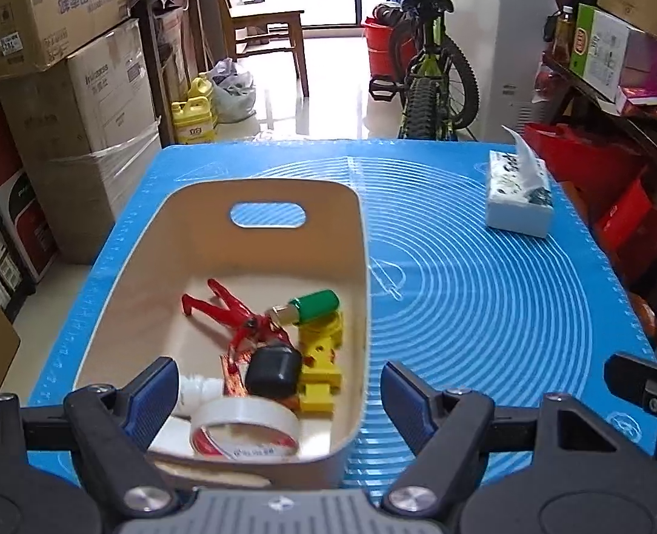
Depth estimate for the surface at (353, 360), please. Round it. About 42 centimetres from the camera.
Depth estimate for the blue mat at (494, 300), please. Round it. About 49 centimetres from the camera.
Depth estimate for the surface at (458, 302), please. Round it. About 49 centimetres from the camera.
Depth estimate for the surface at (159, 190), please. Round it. About 67 centimetres from the camera.
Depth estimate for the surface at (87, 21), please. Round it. About 85 centimetres from the camera.
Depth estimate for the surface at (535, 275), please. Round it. About 52 centimetres from the camera.
